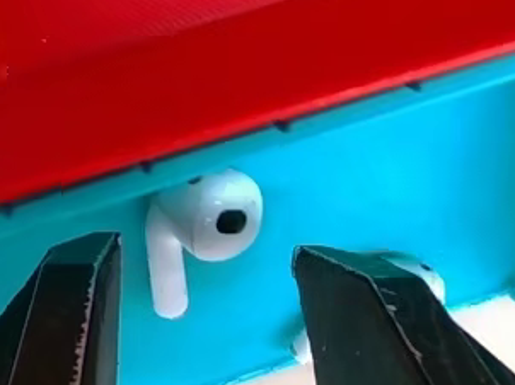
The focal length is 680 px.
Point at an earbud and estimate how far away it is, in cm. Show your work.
Position in the image: (207, 218)
Edges: (150, 273), (245, 176)
Apparent size = √((245 - 150)² + (273 - 176)²) = 136 px
Real size ≈ 2.4 cm
Distance = focal length · real size / apparent size = 680 · 2.4 / 136 = 12.0 cm
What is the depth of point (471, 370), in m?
0.07
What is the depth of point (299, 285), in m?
0.11
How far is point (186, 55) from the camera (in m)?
0.10
